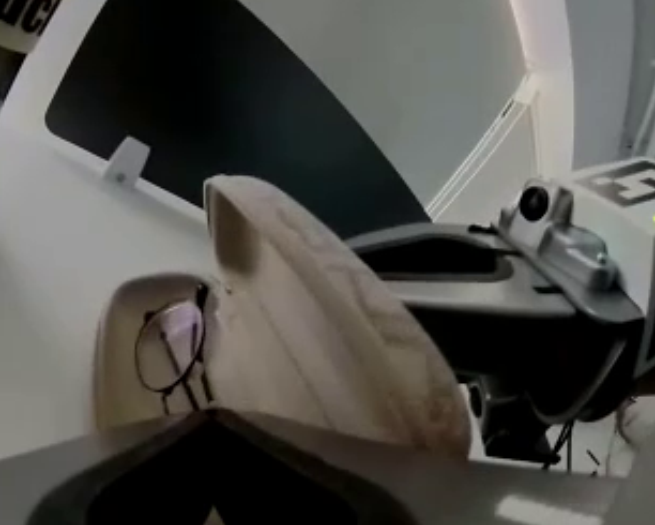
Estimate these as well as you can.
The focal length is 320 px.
Could you check which is nearer to the camera, pixel column 168, row 219 or pixel column 16, row 271?
Answer: Pixel column 16, row 271.
How far from the camera would you say pixel column 221, row 133 is?
Answer: Approximately 0.380 m.
Which sits closer to the camera, pixel column 459, row 311 or pixel column 118, row 166, in this frame?
Answer: Pixel column 459, row 311.
Would pixel column 375, row 459 be more than 0.1 m from the camera in this shot? (Y/N)
Answer: N.
